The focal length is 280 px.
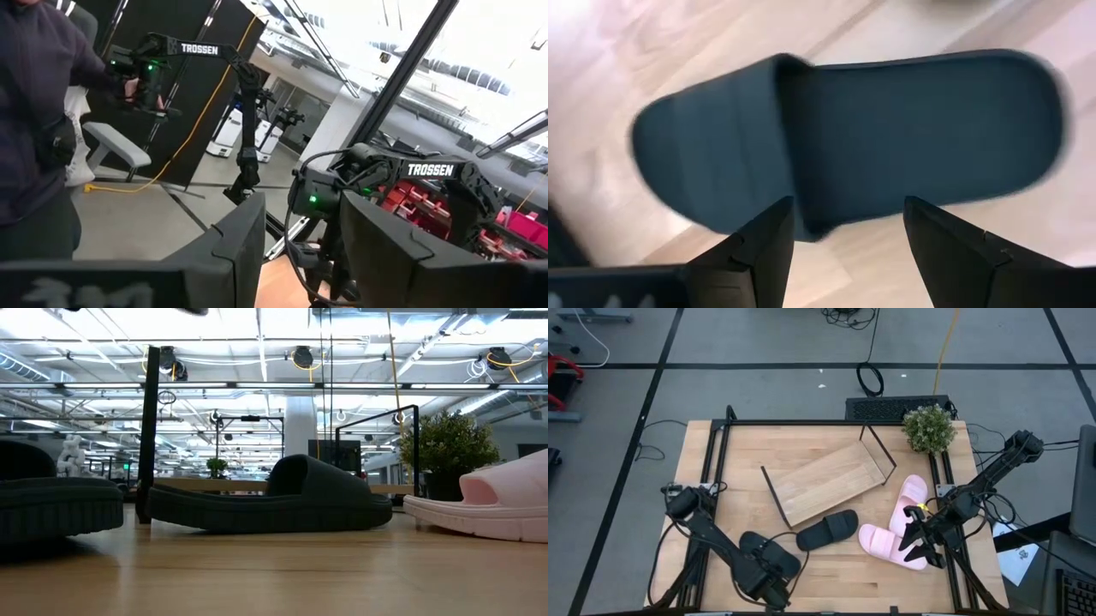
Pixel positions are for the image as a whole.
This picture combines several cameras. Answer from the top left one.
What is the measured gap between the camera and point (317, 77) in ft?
16.953

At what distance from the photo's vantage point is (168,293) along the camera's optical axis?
0.117ft

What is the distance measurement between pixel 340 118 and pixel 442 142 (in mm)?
1752

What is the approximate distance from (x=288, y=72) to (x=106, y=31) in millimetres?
3762

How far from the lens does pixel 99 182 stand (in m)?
2.028

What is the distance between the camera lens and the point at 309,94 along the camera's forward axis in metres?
5.239

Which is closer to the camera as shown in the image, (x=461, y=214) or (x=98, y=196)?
(x=461, y=214)

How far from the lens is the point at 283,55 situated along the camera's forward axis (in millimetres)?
5181

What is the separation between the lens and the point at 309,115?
5.294 meters

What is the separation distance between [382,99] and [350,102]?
15.624 feet

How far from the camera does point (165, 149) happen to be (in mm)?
2287

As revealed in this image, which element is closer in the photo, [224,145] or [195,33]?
[195,33]

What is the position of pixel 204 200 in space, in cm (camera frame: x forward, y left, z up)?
(265.5, 68.0, -42.4)

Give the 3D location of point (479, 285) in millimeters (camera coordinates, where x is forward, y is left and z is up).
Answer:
(41, -31, -20)

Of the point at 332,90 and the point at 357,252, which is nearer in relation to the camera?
the point at 357,252

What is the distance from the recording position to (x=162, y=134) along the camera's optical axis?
7.262ft

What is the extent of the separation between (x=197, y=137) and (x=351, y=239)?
2439 millimetres
